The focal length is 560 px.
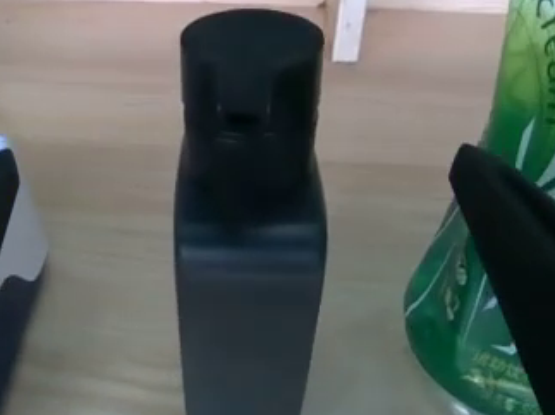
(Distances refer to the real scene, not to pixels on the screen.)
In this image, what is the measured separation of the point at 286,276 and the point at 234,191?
0.022 meters

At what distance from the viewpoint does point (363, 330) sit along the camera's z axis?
23.9 centimetres

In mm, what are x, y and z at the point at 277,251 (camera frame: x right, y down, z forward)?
(0, 9, 124)

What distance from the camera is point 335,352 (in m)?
0.230

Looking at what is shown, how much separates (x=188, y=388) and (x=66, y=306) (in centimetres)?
10.3

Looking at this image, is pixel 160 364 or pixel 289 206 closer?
pixel 289 206

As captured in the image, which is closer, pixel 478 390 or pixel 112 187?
pixel 478 390

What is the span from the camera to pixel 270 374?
0.153 metres

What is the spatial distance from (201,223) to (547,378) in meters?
0.069

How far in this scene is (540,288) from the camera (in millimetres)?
99

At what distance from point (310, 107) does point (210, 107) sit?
0.84 inches

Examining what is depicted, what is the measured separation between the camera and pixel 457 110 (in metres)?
0.374

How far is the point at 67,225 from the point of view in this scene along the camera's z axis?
10.81 inches

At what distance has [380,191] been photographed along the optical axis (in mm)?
310

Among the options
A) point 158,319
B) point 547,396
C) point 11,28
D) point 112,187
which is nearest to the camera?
point 547,396

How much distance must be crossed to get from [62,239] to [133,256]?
0.039 metres

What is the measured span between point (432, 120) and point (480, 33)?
13.6 cm

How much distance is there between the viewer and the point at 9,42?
43.0 centimetres

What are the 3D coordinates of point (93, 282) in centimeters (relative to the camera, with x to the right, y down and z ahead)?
(-8.3, 3.4, 24.6)

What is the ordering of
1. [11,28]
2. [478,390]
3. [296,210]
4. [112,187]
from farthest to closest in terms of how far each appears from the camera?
1. [11,28]
2. [112,187]
3. [478,390]
4. [296,210]

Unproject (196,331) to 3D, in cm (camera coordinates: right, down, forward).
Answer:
(-2.0, 3.0, 13.8)

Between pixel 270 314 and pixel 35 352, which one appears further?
pixel 35 352

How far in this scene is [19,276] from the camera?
21.0 cm
